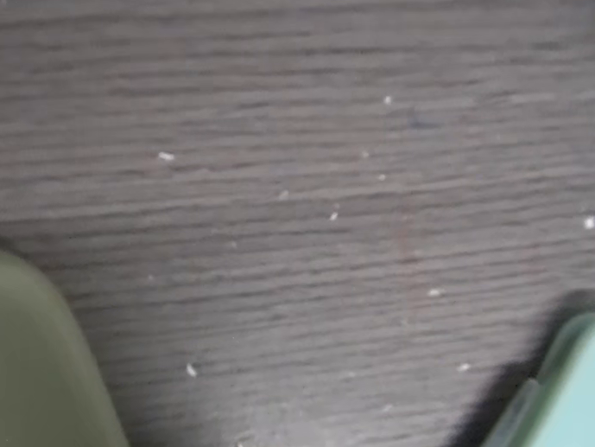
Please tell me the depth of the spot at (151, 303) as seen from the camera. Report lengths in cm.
The image puts the spot at (151, 303) at a depth of 9.1 centimeters.
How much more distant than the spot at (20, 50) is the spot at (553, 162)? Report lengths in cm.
The extra depth of the spot at (553, 162) over the spot at (20, 50) is 4.3 centimeters.
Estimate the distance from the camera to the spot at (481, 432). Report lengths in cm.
The camera depth at the spot at (481, 432) is 12.0 centimeters.
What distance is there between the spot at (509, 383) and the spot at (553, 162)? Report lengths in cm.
Taking depth into account, the spot at (509, 383) and the spot at (553, 162) are 3.9 centimeters apart.
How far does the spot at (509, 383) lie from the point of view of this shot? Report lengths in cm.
The distance between the lens and the spot at (509, 383) is 12.2 centimeters.
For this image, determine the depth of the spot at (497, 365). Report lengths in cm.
The z-distance from the camera to the spot at (497, 365) is 12.1 centimeters.
